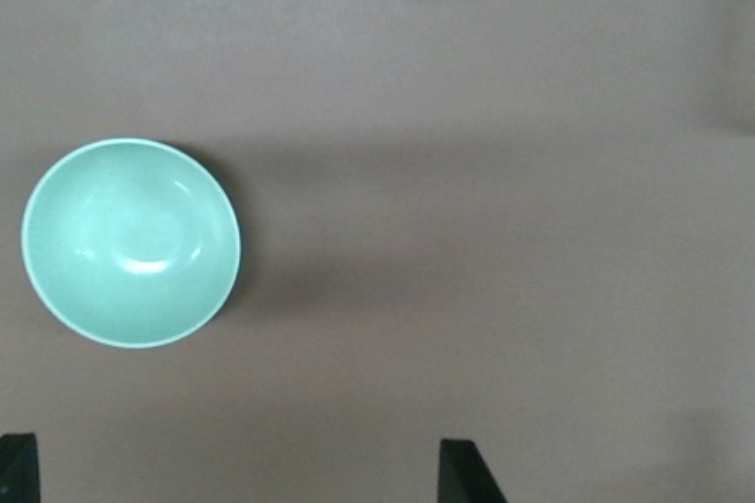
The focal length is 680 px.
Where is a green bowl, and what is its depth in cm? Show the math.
Position in the image: (131, 227)
Edge pixels: (21, 243), (240, 243)
Size in the image = 240 - 21 = 219 px
Actual size ≈ 13.7 cm
Distance from the camera = focal length * actual size / size in the image = 680 * 13.7 / 219 = 42.5 cm
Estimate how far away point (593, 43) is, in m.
0.446
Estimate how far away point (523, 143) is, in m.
0.461
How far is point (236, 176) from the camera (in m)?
0.468
